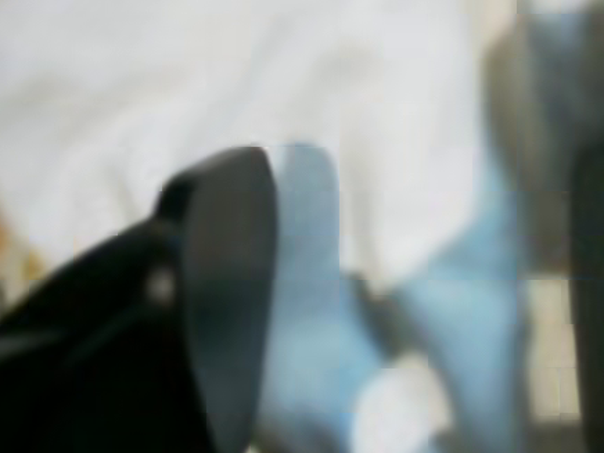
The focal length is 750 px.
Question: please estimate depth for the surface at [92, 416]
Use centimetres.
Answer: 7.9 cm

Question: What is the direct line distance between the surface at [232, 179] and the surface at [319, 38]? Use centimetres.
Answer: 7.5 cm

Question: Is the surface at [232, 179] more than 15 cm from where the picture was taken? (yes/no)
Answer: no

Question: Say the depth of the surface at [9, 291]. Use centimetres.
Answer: 22.8 cm

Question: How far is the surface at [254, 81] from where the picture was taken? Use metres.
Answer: 0.178 m

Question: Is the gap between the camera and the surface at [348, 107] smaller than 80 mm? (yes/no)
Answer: no

